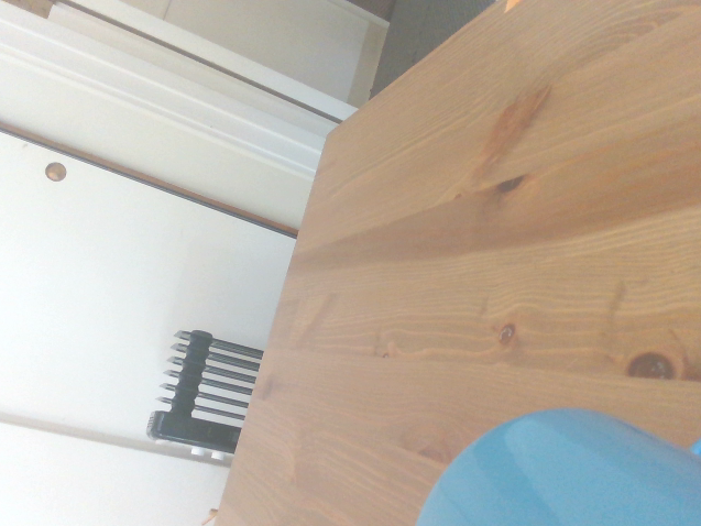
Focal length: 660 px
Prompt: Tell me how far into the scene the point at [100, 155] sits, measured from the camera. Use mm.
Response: 2149 millimeters.

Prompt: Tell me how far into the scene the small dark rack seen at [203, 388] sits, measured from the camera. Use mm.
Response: 1942 millimeters.

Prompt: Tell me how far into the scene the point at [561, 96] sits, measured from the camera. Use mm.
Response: 309 millimeters.

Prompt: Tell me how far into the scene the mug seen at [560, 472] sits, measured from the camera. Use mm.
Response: 136 millimeters.

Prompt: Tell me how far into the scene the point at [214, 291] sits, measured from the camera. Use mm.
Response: 2233 millimeters.

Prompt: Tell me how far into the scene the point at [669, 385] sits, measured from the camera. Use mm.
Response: 204 millimeters.

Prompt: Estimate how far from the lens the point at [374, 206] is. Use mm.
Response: 484 millimeters.

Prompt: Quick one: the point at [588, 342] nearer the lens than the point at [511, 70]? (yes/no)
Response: Yes.

